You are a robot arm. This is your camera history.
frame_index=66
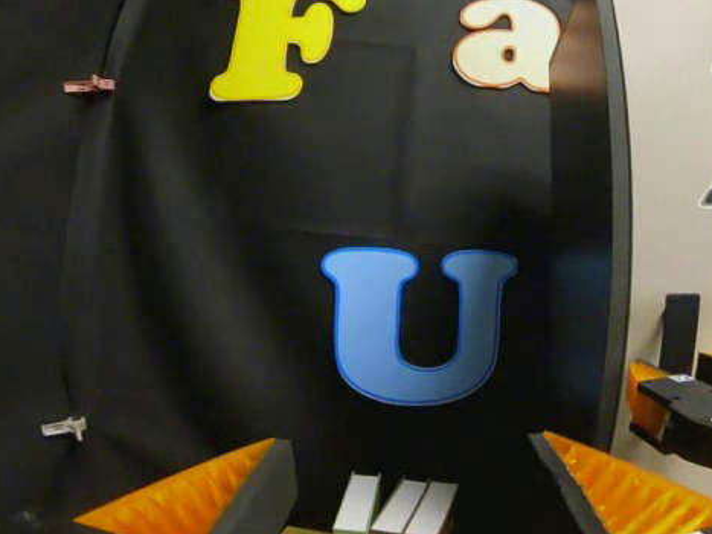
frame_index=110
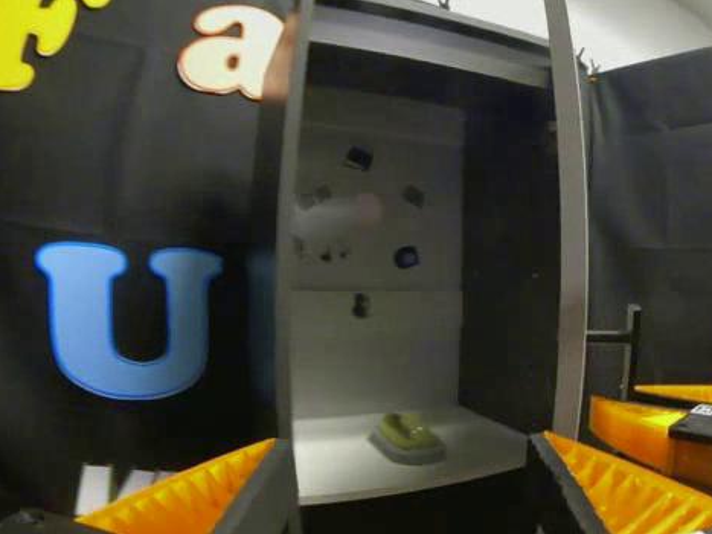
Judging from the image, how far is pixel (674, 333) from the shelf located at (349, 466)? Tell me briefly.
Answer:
Best guess: 41.2 inches.
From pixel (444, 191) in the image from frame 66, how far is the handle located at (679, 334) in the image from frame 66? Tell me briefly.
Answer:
Best guess: 21.8 inches.
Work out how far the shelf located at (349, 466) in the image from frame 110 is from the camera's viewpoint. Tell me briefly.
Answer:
22.8 inches or so.
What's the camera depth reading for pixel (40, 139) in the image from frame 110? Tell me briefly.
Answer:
Roughly 28.4 inches.
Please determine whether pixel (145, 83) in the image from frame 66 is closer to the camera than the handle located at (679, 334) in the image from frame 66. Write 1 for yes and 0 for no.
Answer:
0
